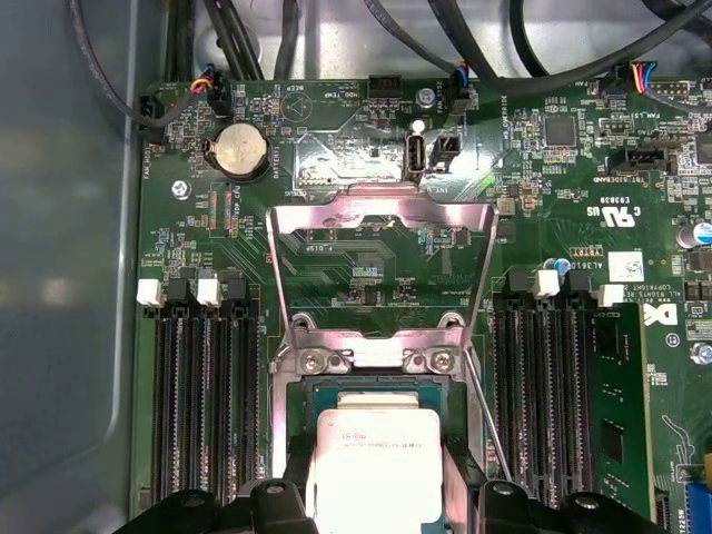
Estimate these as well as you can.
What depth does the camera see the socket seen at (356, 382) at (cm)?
The socket seen at (356, 382) appears at a camera distance of 15.8 cm.
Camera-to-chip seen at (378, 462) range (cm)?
As far as I can tell, the chip seen at (378, 462) is 15.0 cm from the camera.
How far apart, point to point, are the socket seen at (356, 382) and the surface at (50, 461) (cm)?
In the real scene, the socket seen at (356, 382) and the surface at (50, 461) are separated by 9.4 cm, point to point.
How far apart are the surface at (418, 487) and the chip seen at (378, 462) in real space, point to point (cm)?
Straight-line distance, the surface at (418, 487) to the chip seen at (378, 462): 1.6 cm.
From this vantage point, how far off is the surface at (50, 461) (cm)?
The camera depth at the surface at (50, 461) is 12.3 cm.
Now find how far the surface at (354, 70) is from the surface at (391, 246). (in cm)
The Euclidean distance from the surface at (391, 246) to the surface at (354, 70) measures 8.1 cm.
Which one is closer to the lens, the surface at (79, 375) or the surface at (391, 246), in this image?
Of the surface at (79, 375) and the surface at (391, 246), the shallower in depth is the surface at (79, 375).
